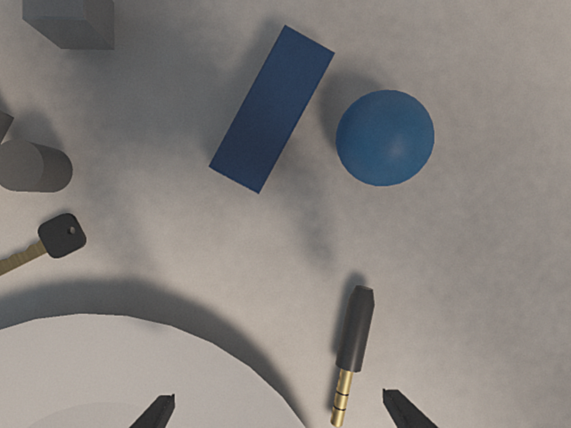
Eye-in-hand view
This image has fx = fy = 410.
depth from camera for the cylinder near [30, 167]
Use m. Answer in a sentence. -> The z-distance from the camera to the cylinder near [30, 167] is 0.171 metres.
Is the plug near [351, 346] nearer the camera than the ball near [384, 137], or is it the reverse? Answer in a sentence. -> Out of the plug near [351, 346] and the ball near [384, 137], closest to the camera is the ball.
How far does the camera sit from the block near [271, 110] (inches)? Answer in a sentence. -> From the viewpoint of this photo, the block near [271, 110] is 7.2 inches away.
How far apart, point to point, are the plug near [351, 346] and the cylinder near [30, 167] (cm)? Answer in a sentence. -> The estimated distance from the cylinder near [30, 167] to the plug near [351, 346] is 16.6 centimetres.
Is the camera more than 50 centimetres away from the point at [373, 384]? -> no
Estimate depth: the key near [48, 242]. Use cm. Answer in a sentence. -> The key near [48, 242] is at a depth of 19.6 centimetres.
